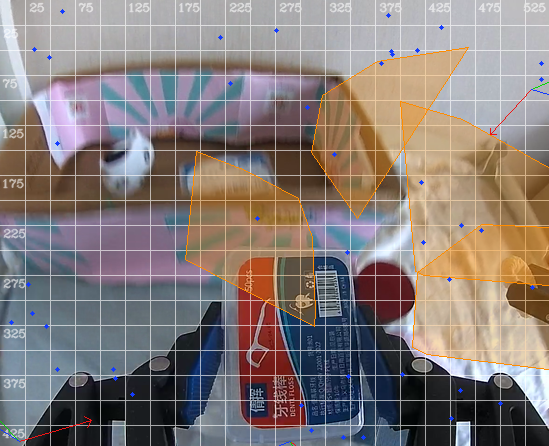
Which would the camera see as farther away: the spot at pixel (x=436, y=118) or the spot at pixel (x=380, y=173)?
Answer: the spot at pixel (x=436, y=118)
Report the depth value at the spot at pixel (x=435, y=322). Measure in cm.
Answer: 25.1 cm
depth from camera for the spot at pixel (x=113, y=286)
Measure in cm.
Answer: 22.8 cm
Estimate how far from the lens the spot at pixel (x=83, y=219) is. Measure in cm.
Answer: 16.3 cm
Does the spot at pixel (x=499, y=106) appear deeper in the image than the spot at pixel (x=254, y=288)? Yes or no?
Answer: yes
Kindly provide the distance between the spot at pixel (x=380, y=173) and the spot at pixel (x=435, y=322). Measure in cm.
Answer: 17.1 cm
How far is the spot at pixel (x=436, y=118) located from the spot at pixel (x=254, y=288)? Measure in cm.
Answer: 38.7 cm
